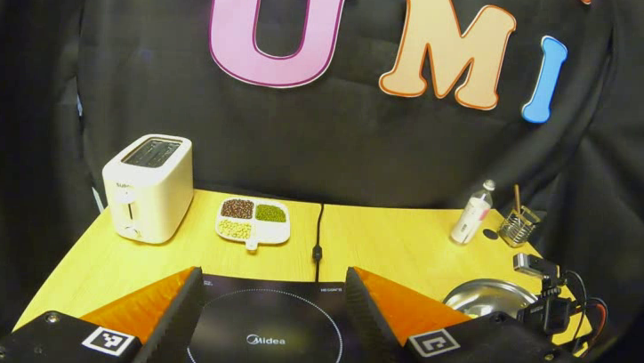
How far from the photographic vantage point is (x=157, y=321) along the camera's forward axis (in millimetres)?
86

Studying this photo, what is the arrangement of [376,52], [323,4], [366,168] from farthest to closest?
[366,168] > [376,52] > [323,4]

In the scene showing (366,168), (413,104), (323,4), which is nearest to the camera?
(323,4)

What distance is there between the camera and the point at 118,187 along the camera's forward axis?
384 millimetres

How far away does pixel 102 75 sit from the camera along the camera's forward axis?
484 millimetres

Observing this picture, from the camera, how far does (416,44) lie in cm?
51.6

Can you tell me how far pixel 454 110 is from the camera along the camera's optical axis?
2.027ft

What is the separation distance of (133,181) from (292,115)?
35.9cm

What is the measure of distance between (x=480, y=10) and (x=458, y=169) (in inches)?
18.43

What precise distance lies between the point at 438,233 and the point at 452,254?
8.5 cm

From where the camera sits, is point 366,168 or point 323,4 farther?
point 366,168

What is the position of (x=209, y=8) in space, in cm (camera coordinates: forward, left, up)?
(44.9, 22.0, 40.3)

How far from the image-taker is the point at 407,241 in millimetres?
646

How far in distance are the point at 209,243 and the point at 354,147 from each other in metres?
0.394

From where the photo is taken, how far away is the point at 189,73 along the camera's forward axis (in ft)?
1.710

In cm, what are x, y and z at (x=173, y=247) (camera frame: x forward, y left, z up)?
(46.6, 26.8, -14.9)

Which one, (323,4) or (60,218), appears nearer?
(323,4)

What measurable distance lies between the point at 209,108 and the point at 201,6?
26.3 cm

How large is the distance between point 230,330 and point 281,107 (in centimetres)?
48.9

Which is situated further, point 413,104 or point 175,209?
point 413,104

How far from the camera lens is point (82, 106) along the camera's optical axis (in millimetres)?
514

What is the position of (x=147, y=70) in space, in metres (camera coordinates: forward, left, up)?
(0.502, 0.386, 0.277)

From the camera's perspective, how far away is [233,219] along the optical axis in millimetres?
575
